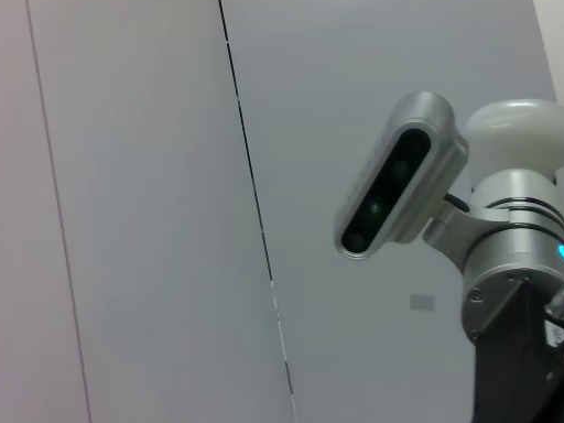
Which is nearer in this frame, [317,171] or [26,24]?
[26,24]

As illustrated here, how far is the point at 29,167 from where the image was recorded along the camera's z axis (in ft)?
1.783

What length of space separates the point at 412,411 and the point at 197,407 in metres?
0.315

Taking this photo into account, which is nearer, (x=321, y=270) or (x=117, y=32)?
(x=117, y=32)

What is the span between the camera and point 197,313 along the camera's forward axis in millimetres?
738

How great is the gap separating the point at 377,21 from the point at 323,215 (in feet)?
0.876

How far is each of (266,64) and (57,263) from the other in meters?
0.503

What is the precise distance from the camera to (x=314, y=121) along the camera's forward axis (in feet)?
3.039

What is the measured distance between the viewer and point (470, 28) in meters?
0.858

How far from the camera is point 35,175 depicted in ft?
1.799

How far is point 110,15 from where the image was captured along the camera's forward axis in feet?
2.347

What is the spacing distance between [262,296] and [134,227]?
28.9 centimetres

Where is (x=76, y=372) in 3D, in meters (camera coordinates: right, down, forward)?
(-0.166, 0.130, 0.538)

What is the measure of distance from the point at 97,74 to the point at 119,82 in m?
0.036

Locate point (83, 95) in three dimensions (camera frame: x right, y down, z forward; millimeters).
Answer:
(-189, -111, 636)

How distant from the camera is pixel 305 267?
926 millimetres

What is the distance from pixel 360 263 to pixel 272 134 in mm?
219

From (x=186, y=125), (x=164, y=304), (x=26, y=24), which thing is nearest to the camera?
(x=26, y=24)

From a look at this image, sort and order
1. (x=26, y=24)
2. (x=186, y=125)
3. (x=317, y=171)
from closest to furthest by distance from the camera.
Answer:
(x=26, y=24) < (x=186, y=125) < (x=317, y=171)

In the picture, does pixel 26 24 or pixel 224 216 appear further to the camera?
pixel 224 216

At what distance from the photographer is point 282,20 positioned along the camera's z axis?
946 millimetres

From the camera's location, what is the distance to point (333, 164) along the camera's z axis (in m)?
0.916

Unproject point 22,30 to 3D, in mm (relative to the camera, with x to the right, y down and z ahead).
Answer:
(-223, -156, 577)
